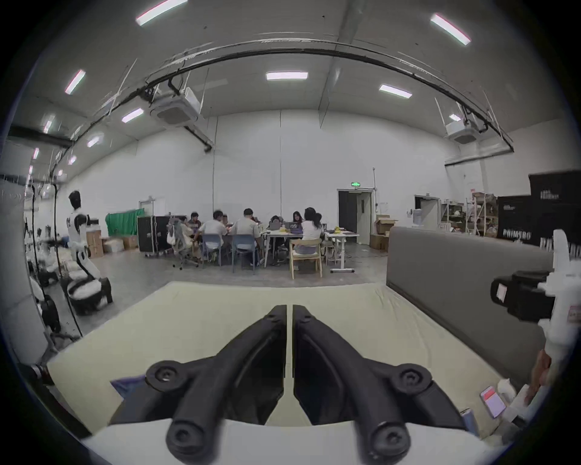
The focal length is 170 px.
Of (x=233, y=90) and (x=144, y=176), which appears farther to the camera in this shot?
(x=144, y=176)

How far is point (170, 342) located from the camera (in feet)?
1.926

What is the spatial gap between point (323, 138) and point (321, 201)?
8.170ft

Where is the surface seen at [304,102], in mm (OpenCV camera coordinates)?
(527, -4981, 5328)

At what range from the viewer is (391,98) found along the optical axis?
4.252 metres

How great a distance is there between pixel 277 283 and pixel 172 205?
6060 mm

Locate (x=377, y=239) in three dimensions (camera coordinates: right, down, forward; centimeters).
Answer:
(305.1, 21.0, 558.9)

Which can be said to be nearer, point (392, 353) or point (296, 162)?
point (392, 353)

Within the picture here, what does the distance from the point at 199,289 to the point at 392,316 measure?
4.687 feet

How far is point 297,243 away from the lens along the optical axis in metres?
2.948

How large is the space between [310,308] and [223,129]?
7279 millimetres

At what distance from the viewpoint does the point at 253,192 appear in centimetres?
607.2

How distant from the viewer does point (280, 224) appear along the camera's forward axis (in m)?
4.576

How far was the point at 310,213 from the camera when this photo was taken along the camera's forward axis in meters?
3.032

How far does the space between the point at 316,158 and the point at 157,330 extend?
6.541m

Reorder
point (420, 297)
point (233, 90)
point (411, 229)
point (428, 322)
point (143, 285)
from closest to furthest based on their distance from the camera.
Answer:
point (428, 322), point (420, 297), point (411, 229), point (143, 285), point (233, 90)

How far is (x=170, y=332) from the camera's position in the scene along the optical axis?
2.168 ft

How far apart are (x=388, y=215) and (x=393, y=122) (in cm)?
439.4

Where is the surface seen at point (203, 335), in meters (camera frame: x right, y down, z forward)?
(-0.443, 0.519, 0.701)

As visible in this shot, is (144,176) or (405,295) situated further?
(144,176)

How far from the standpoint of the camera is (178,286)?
50.47 inches

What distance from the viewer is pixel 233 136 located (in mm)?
5845

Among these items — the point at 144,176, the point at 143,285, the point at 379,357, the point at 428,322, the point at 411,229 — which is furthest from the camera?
the point at 144,176
